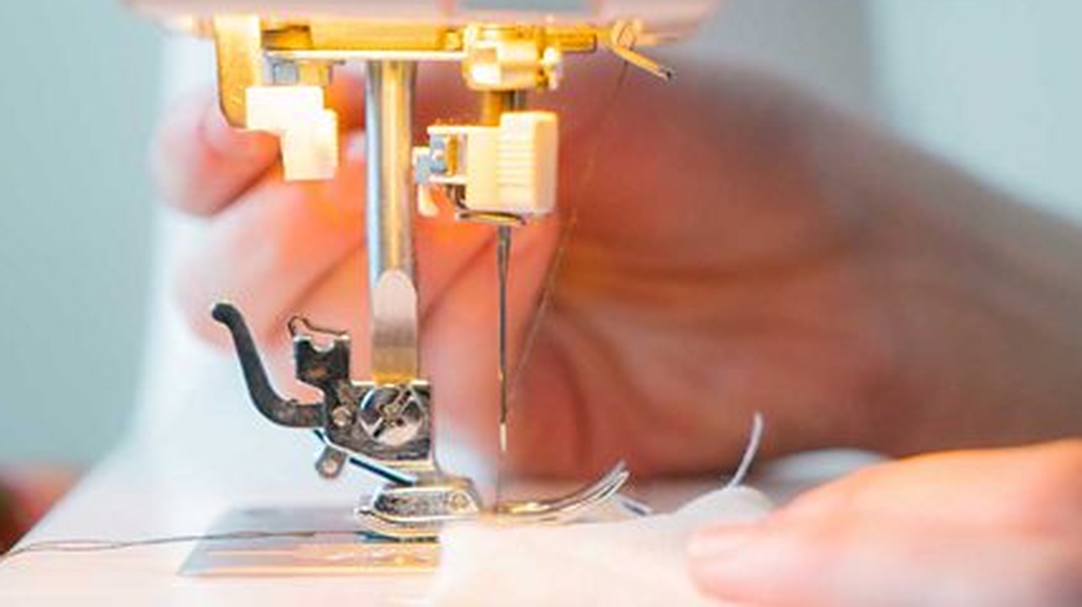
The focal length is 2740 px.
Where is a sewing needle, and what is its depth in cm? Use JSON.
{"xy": [501, 330], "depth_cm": 34.6}
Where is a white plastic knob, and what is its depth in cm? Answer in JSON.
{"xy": [516, 168], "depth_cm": 30.7}
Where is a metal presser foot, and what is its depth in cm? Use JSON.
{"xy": [385, 441], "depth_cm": 32.5}
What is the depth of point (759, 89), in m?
0.404
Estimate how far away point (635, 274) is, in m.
0.408
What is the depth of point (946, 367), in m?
0.414
